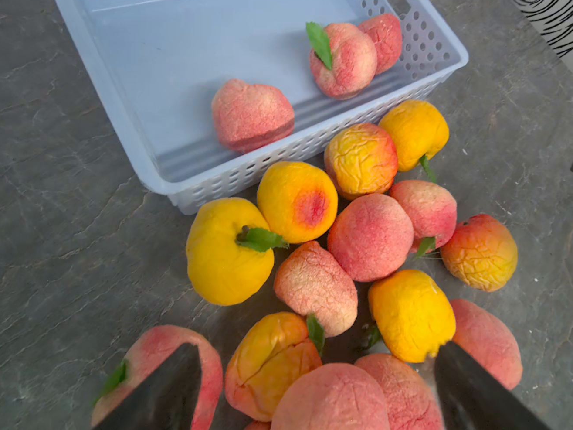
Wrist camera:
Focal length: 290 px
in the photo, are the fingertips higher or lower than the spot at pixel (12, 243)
lower
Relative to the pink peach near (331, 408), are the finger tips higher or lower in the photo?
higher
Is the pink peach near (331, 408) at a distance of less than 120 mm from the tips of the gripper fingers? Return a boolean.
true
